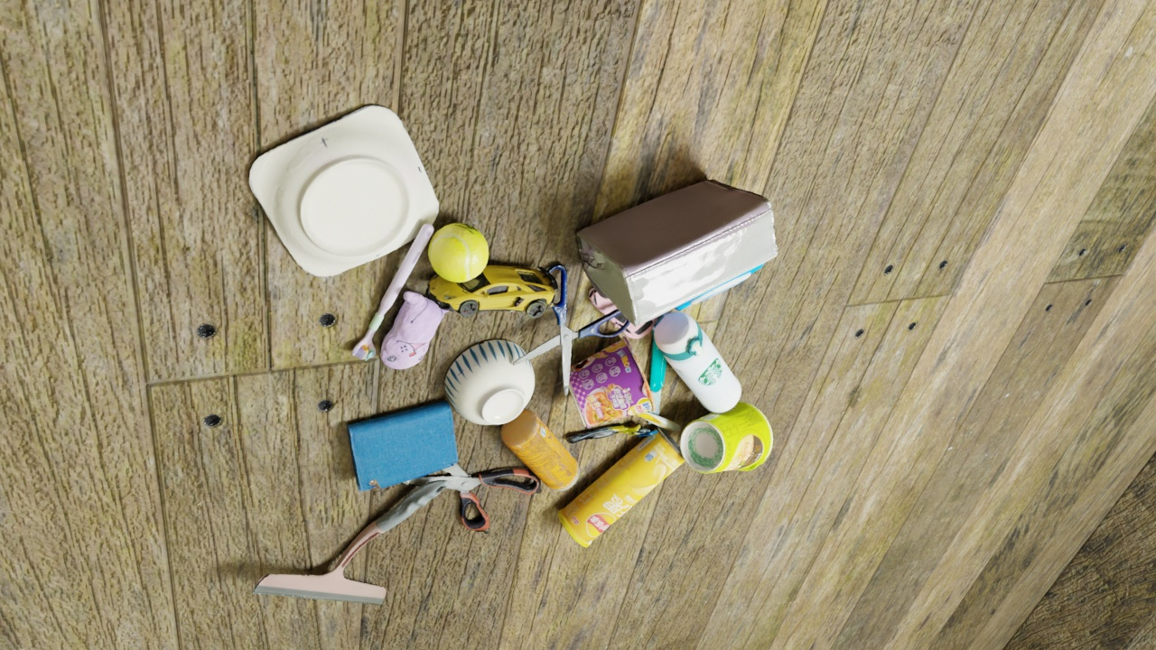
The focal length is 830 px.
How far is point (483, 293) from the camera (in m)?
0.938
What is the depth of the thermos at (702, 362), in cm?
117.2
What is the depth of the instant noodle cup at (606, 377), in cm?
112.0
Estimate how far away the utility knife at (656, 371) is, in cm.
121.0
